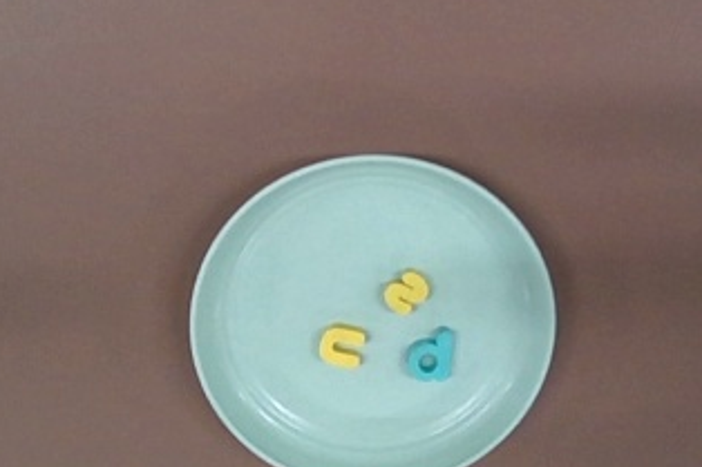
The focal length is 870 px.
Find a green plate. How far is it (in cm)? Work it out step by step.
Position in the image: (305, 260)
Edge pixels: (191, 323), (555, 323)
Size in pixels = 555 - 191 = 364 px
Real size ~ 19.9 cm
Depth = focal length * real size / size in pixels = 870 * 19.9 / 364 = 47.6 cm
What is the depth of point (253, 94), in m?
0.461
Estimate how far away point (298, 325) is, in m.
0.491
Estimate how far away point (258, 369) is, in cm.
49.5
